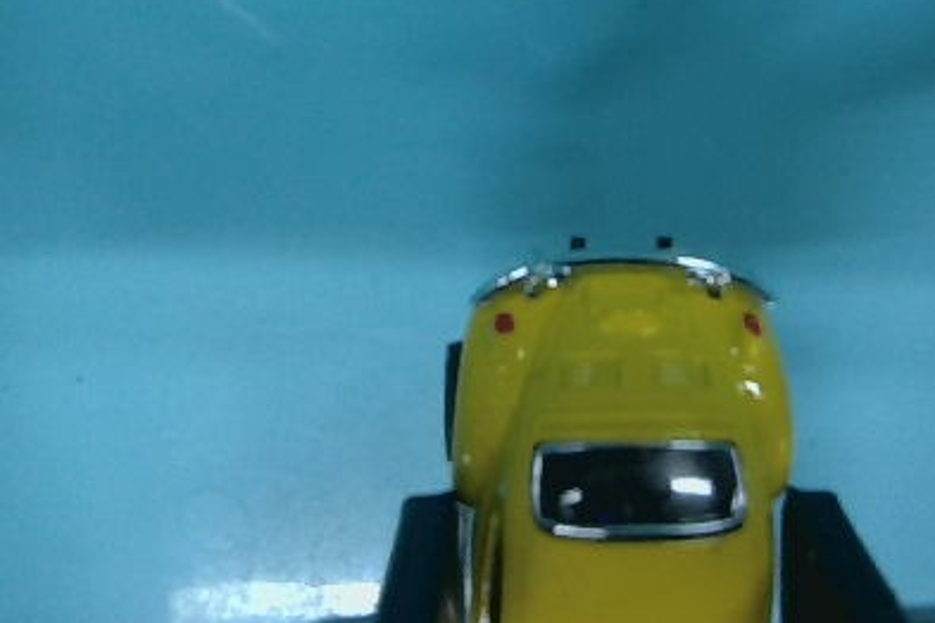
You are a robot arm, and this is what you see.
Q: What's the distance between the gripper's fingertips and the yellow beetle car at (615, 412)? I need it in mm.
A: Distance is 33 mm.
